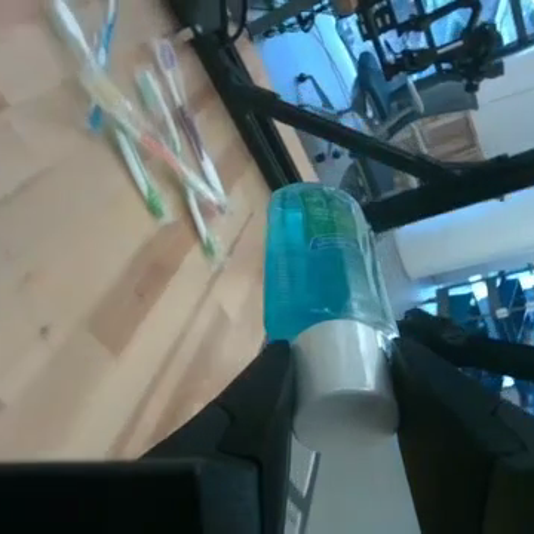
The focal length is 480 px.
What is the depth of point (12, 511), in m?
0.035
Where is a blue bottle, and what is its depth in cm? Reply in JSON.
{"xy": [322, 272], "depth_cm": 12.1}
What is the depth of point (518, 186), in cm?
58.3
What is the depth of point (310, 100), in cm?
350.6
